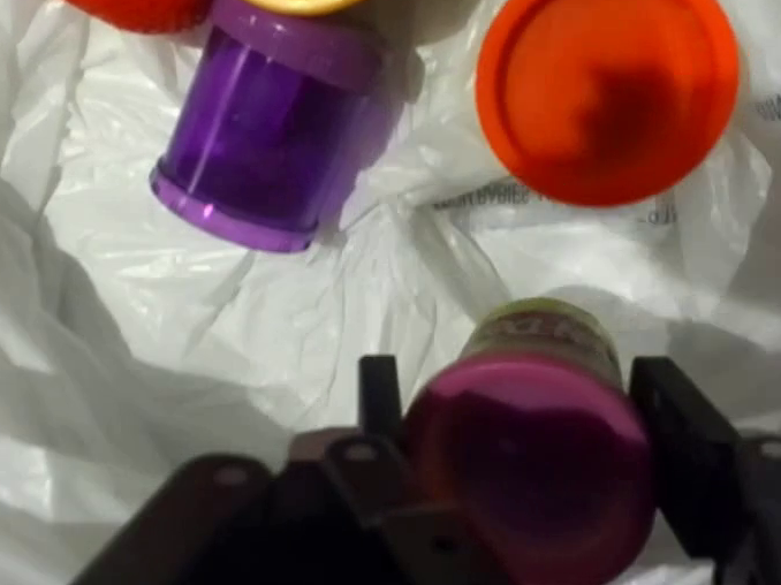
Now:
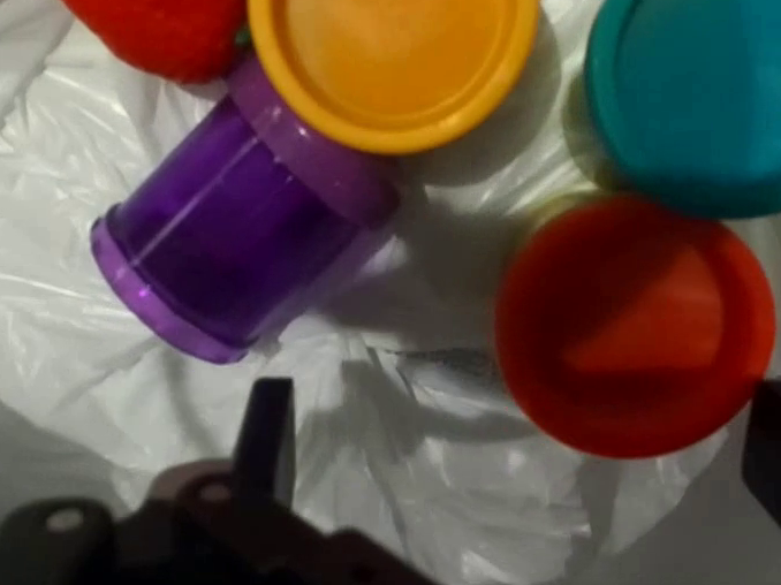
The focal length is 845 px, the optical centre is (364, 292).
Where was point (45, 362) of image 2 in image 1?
[165, 315]
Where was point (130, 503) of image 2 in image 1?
[273, 415]
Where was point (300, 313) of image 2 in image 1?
[347, 194]
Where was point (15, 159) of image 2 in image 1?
[87, 156]
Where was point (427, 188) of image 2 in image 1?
[419, 50]
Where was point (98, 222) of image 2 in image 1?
[153, 170]
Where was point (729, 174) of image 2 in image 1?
out of view
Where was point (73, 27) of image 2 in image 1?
[88, 27]
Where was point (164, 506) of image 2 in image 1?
on the gripper
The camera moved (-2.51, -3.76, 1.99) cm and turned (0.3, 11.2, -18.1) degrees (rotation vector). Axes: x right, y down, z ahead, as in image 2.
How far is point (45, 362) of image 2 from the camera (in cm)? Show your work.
Match in image 1: (165, 315)
Lens distortion: small
With the camera's turn undone = (165, 315) rotated by (-0.3, -11.2, 18.1) degrees = (-15, 227)
Shift in y = 227 − 362 = -135 px
Pixels from centre = 227 − 292 = -65 px
Depth = (focal length × move down − pixels from centre × move ahead) / shift = (845 × (-3.76) − (-65) × 1.99) / (-135) = (-3177.2 − (-129.35)) / (-135) = -3047.85 / (-135) = 22.6 cm
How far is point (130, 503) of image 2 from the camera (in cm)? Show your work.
Match in image 1: (273, 415)
Lens distortion: small
With the camera's turn undone = (273, 415) rotated by (-0.3, -11.2, 18.1) degrees = (66, 362)
Shift in y = 362 − 503 = -141 px
Pixels from centre = 362 − 292 = 70 px
Depth = (focal length × move down − pixels from centre × move ahead) / shift = (845 × (-3.76) − 70 × 1.99) / (-141) = (-3177.2 − 139.3) / (-141) = -3316.5 / (-141) = 23.5 cm
